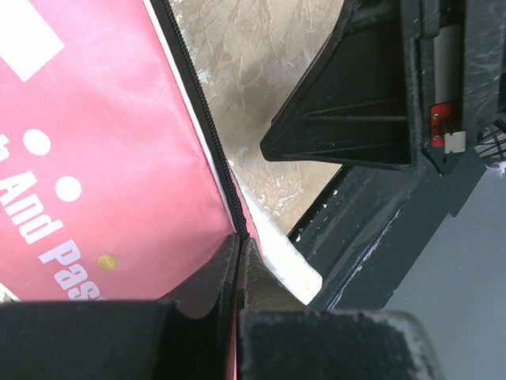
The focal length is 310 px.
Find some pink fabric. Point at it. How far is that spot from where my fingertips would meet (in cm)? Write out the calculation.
Where the fingertips would meet: at (241, 243), depth: about 14.8 cm
Pink fabric: at (106, 102), depth: about 13.5 cm
Forward = object depth - fingertip depth = 13.5 - 14.8 = -1.3 cm
Right of the fingertips: about -5.9 cm
Down from the fingertips: about -6.4 cm
Straight-line distance = sqrt(forward^2 + right^2 + down^2) = sqrt((-1.3)^2 + (-5.9)^2 + (-6.4)^2) = 8.8 cm
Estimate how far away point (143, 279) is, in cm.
15.0
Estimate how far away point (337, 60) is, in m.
0.13
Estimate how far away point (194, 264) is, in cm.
15.1
